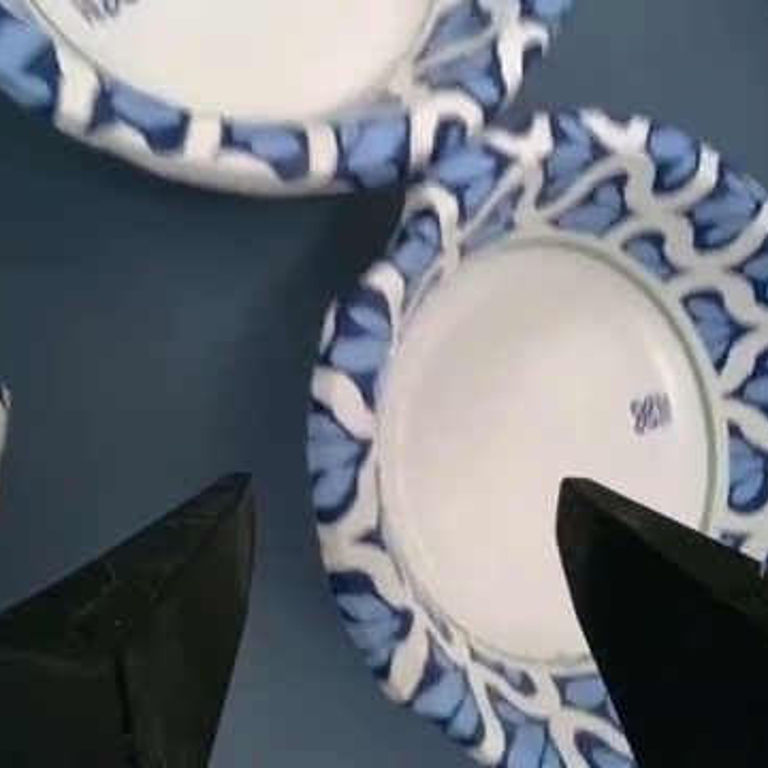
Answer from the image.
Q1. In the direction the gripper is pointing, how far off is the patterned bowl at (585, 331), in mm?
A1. 128 mm

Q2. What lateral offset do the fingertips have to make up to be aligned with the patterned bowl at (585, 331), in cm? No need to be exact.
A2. Right: 7 cm

